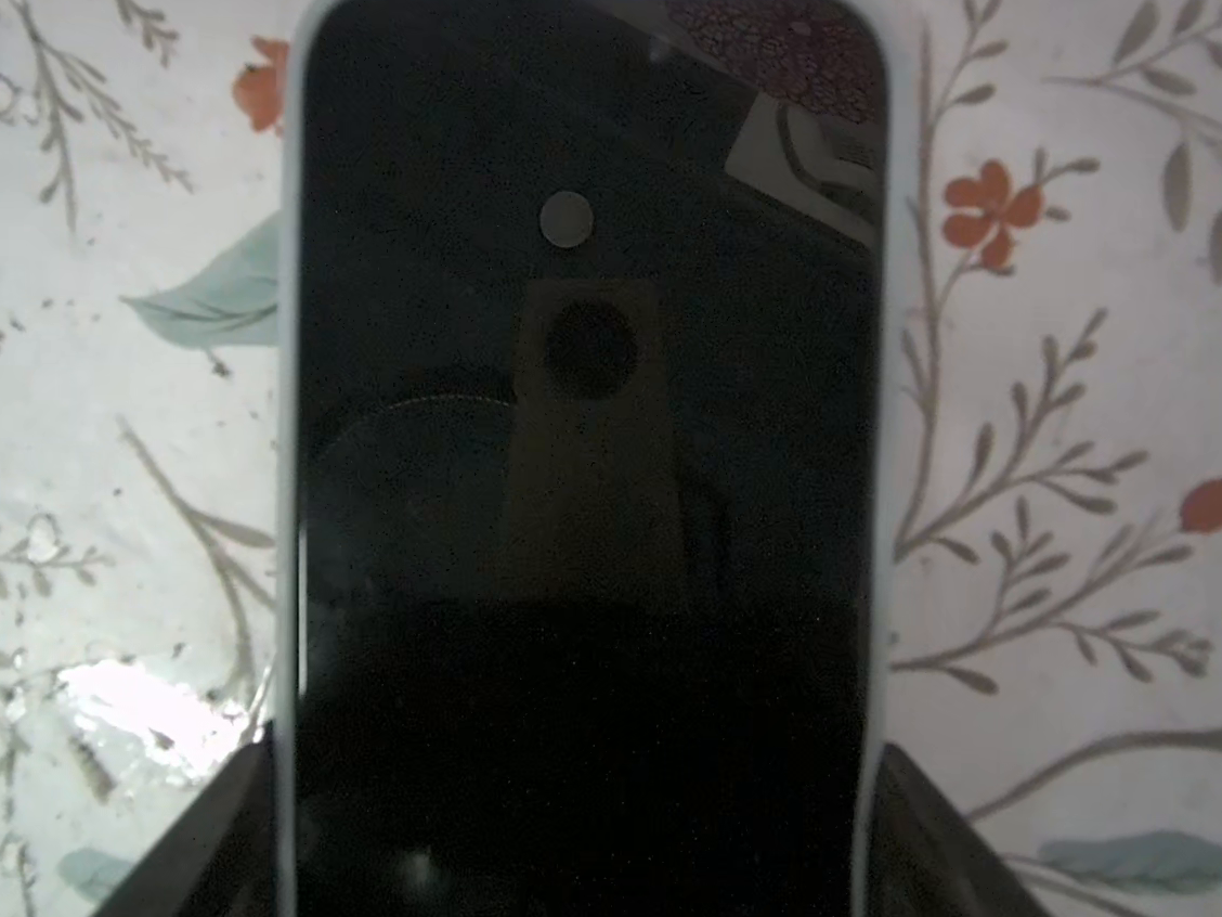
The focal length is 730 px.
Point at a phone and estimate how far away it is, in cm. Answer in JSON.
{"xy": [590, 317], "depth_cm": 9.1}
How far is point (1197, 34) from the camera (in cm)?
9.8
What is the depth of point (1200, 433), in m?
0.10
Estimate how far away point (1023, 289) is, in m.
0.10
